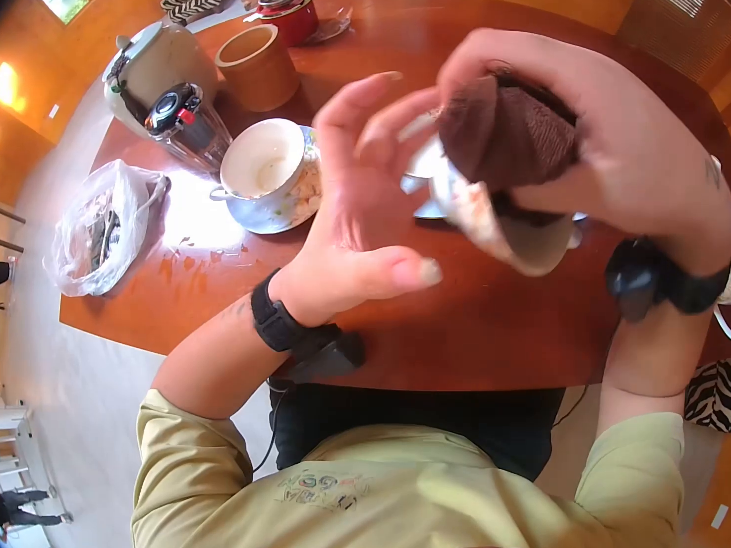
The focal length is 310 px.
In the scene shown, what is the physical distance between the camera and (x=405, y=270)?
124mm

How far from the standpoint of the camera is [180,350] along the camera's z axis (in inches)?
9.90

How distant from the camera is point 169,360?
0.255 meters

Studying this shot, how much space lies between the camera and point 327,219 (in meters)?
0.174

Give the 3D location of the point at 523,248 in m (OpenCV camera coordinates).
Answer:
(0.088, -0.015, 0.155)

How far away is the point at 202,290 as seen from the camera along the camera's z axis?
352mm

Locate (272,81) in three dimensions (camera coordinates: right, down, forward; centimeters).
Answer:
(-13.3, -26.6, 34.7)

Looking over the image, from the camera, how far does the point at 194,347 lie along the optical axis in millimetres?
246

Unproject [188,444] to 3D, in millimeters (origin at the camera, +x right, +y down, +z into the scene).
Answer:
(-169, 156, 217)

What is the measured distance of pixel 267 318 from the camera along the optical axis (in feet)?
0.714

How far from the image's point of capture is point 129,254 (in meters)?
0.359

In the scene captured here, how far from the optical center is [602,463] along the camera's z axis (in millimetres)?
181
